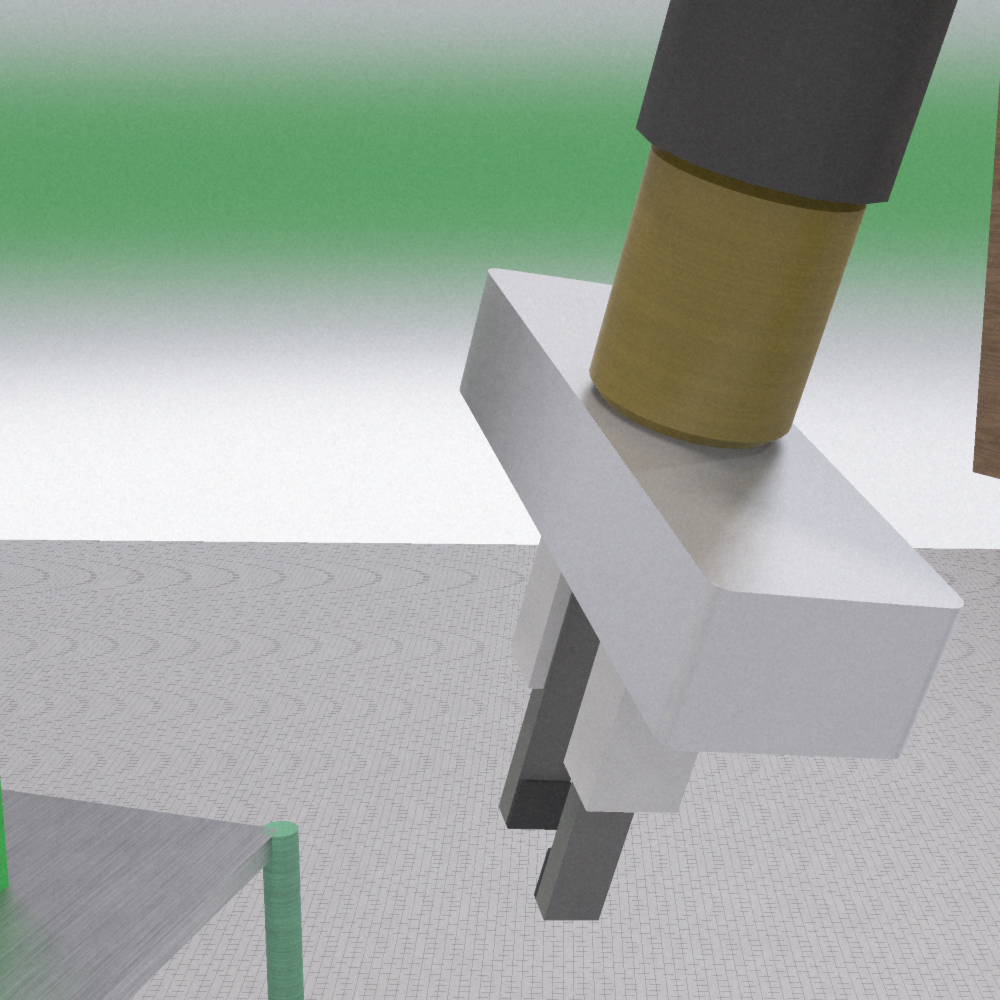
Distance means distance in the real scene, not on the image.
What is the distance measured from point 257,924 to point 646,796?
89.73 inches

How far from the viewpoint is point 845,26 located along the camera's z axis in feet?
0.917

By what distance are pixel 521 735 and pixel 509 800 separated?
1.8 cm

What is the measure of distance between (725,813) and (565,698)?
260.6cm

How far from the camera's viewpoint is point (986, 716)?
11.107ft

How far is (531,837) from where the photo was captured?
110.54 inches

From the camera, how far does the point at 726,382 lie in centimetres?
31.2

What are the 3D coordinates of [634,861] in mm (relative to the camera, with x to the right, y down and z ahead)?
(233, 626, 2715)

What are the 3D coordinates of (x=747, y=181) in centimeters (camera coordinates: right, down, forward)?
(4.6, -5.9, 29.2)

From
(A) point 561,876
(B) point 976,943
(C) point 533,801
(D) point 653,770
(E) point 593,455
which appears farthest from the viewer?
(B) point 976,943

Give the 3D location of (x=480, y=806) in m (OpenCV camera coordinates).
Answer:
(-0.037, 0.574, 2.937)

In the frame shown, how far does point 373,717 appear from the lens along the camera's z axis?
3.384 metres

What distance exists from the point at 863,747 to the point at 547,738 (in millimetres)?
116

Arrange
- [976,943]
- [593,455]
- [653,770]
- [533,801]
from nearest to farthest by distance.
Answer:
[593,455], [653,770], [533,801], [976,943]

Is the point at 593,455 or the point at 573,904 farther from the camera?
the point at 573,904

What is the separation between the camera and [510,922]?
2.506 m

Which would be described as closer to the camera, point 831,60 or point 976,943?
point 831,60

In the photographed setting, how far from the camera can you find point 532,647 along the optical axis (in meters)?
0.382

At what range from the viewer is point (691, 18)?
11.51 inches

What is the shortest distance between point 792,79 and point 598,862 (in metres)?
0.183

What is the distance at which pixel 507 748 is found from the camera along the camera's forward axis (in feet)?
10.540

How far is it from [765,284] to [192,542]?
4.636 m
